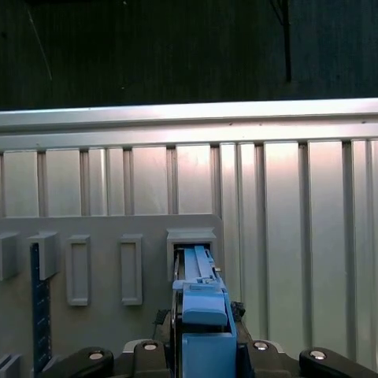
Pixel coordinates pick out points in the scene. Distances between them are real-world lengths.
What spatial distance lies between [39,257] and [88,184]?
0.074 metres

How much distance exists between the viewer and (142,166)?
0.281 meters

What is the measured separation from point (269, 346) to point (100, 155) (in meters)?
0.219

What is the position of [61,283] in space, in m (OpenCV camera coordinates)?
(-0.113, 0.085, 0.272)

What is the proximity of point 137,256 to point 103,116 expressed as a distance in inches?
5.03

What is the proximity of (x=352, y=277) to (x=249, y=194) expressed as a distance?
12.0 centimetres

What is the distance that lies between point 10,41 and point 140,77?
1.595 ft

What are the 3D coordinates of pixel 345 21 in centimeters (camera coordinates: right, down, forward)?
(55.9, -60.1, 112.8)

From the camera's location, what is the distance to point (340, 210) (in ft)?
0.933

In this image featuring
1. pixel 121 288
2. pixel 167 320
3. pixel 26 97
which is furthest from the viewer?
pixel 26 97

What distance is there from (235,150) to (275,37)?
39.27 inches

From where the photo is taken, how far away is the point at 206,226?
27.5 cm

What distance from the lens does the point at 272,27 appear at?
3.627 ft

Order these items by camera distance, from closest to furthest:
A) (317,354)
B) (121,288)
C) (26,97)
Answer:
(317,354), (121,288), (26,97)

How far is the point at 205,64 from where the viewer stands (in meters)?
1.093

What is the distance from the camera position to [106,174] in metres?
0.281

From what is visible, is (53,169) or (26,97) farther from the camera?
(26,97)

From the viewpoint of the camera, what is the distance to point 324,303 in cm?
28.4

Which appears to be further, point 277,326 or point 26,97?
point 26,97

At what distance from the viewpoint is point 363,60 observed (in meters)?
1.124

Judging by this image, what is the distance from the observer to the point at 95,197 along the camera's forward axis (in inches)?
10.99

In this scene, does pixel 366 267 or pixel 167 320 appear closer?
pixel 167 320

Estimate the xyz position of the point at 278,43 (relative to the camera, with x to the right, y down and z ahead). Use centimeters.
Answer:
(31.7, -51.1, 110.5)
